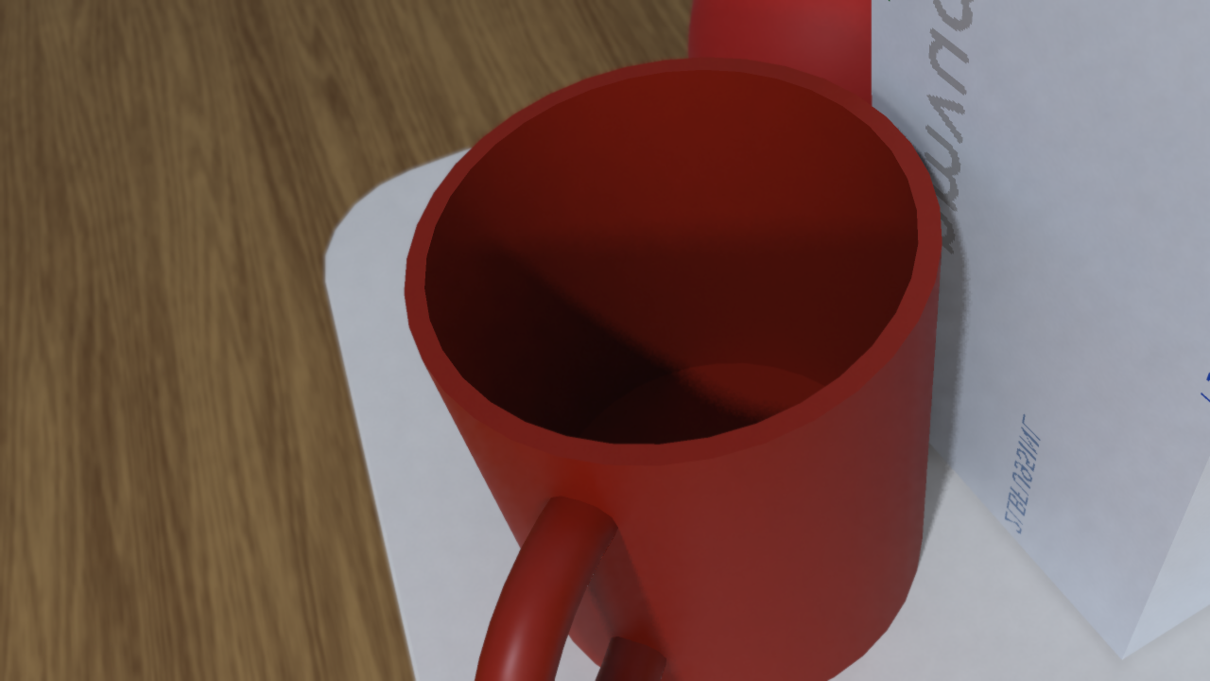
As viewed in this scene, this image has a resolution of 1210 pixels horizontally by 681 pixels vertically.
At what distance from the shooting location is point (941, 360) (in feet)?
0.658

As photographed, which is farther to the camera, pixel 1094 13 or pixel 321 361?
pixel 321 361

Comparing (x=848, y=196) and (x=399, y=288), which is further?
(x=399, y=288)

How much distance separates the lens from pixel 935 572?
209 mm

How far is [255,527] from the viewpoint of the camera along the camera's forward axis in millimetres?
628

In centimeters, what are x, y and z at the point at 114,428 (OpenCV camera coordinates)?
(-29.3, 5.3, 68.9)

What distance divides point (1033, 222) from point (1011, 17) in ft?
0.097

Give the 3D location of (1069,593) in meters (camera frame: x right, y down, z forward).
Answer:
(0.080, 0.044, 0.199)

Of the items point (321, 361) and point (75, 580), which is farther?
point (321, 361)

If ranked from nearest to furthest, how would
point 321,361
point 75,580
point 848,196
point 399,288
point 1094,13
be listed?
point 1094,13, point 848,196, point 399,288, point 75,580, point 321,361

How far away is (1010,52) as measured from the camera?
13.9 cm

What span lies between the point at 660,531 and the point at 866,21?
0.119m

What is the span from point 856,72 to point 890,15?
2.52 inches

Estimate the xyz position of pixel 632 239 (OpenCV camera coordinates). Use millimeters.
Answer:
(5, -18, 209)

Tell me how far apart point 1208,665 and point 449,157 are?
20.6cm

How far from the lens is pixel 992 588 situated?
205mm

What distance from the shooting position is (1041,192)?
148 millimetres

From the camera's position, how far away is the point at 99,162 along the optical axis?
0.850 metres

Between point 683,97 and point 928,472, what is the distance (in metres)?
0.089

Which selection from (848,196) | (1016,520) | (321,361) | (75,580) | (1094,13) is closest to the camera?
(1094,13)

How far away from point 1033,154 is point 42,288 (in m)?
0.766

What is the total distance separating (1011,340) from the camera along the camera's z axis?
174mm

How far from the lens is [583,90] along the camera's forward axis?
181mm
